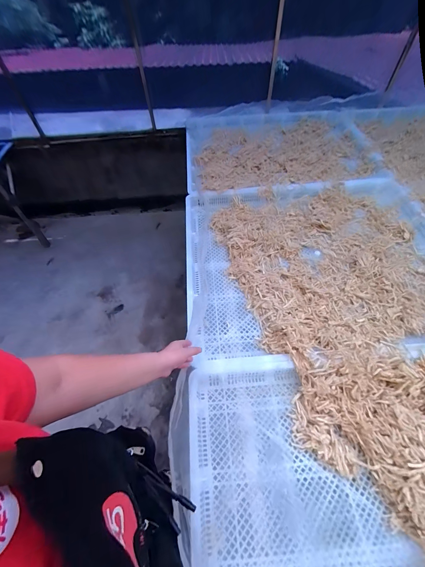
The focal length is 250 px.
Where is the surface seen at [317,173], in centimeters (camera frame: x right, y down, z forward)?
(52.1, -54.5, 122.2)

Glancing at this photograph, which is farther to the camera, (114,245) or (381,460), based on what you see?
(114,245)

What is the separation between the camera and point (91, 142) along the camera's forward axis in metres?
1.499

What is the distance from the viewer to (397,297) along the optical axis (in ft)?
2.660

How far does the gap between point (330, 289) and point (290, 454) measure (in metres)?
0.509

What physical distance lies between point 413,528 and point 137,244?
1.865m

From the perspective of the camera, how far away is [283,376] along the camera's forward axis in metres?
0.708

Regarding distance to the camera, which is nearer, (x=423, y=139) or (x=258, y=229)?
(x=258, y=229)

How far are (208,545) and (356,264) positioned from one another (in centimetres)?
91.0

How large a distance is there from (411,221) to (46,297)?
1994mm

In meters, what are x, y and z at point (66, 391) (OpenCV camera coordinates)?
(-0.211, 0.155, 0.355)

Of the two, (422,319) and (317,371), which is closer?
(317,371)

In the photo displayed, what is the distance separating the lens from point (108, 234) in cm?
187.6

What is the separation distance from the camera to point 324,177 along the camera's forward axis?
120.0cm

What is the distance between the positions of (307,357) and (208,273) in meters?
0.443

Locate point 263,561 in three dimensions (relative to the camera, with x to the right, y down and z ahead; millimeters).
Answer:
(106, 575, 509)

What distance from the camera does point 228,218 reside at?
1063mm

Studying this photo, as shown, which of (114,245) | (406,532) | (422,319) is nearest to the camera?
(406,532)

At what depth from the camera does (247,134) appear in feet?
4.881

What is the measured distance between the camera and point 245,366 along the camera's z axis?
691mm

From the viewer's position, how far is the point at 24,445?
0.197m

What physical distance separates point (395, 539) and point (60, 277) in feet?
6.372

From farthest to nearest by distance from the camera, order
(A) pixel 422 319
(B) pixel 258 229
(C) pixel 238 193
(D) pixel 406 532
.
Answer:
(C) pixel 238 193 > (B) pixel 258 229 > (A) pixel 422 319 > (D) pixel 406 532
